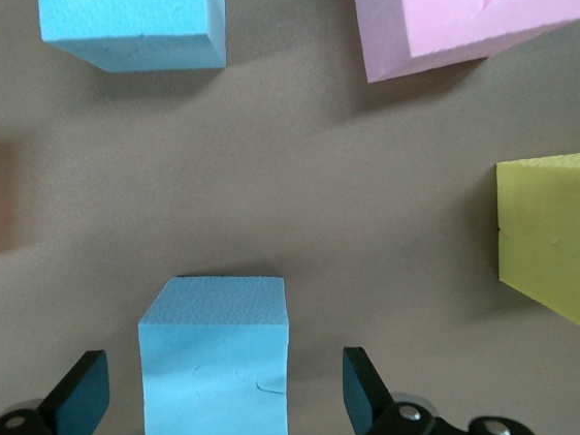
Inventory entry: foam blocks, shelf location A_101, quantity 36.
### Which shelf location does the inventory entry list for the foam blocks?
The foam blocks are listed at shelf location A_101.

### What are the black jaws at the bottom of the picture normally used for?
Gripping and picking things up

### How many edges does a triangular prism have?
A triangular prism has nine edges.

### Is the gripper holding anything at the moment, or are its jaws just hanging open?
Nothing, its jaws are open

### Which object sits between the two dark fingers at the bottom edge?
A light blue block

